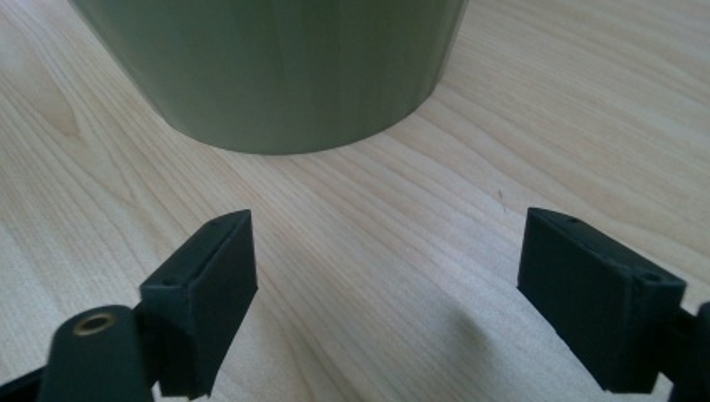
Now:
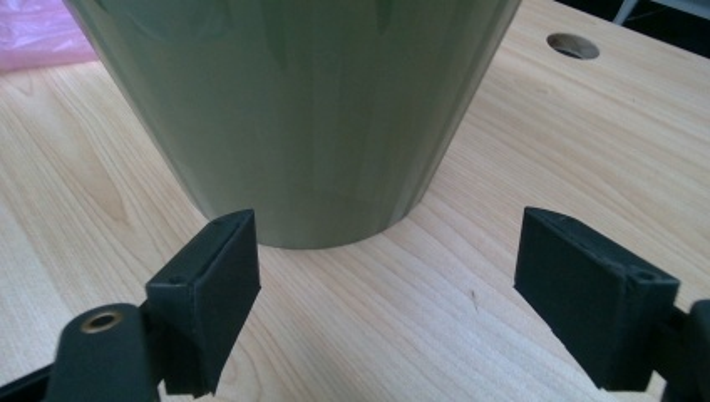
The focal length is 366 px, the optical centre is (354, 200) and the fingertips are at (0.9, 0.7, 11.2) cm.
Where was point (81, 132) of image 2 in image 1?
[27, 46]
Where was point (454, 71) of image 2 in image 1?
out of view
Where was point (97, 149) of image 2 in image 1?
[46, 62]
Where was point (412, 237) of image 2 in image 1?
[421, 134]
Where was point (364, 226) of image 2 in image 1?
[359, 131]
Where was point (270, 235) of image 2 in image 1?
[247, 146]
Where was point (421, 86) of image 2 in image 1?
out of view
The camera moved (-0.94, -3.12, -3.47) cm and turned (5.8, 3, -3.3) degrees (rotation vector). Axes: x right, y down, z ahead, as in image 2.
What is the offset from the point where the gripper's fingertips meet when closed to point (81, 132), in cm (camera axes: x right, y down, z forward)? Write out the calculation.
Match in image 1: (27, 46)
Lens distortion: small
With the camera's turn undone = (27, 46) rotated by (-5.8, -3, 3.3) degrees = (14, 63)
Shift in y = 63 - 132 = -69 px
Pixels from centre = 63 - 200 = -137 px
Depth = (focal length * move down - pixels from centre * move ahead) / shift = (366 * (-3.12) - (-137) * (-3.47)) / (-69) = (-1141.92 - 475.39) / (-69) = -1617.31 / (-69) = 23.4 cm
Right of the camera ~ -17.7 cm
Down from the camera ~ -4.4 cm
Offset = (right, down, depth) - fingertips = (-17.7, -4.4, 23.4) - (0.9, 0.7, 11.2) = (-18.6, -5.1, 12.2) cm
Between the fingers? no
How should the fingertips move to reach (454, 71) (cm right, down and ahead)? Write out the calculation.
Match in image 1: out of view, so can't triangulate
Depth by eye ~ 12.5 cm
Right of the camera = (x - centre x) * depth / focal length = (454 - 354) * 12.5 / 366 = 3.4 cm
Down from the camera = (y - centre y) * depth / focal length = (71 - 200) * 12.5 / 366 = -4.4 cm
Offset = (right, down, depth) - fingertips = (3.4, -4.4, 12.5) - (0.9, 0.7, 11.2) = (2.5, -5.1, 1.3) cm
Between the fingers? no
